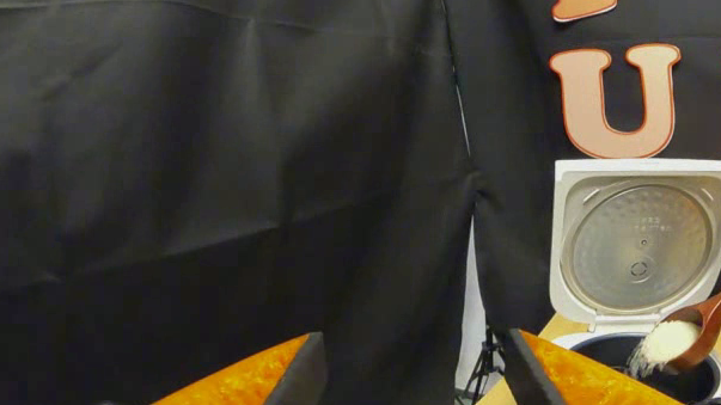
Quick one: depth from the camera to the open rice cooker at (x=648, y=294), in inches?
About 14.9 inches
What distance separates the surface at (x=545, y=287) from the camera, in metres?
About 1.031 metres
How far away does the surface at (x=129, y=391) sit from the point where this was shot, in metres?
About 0.455 metres
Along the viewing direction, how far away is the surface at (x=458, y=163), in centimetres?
About 105.8 centimetres
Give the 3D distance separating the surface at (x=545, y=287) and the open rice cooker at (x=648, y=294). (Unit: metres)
About 0.696 metres
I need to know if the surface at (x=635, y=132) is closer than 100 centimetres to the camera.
Yes
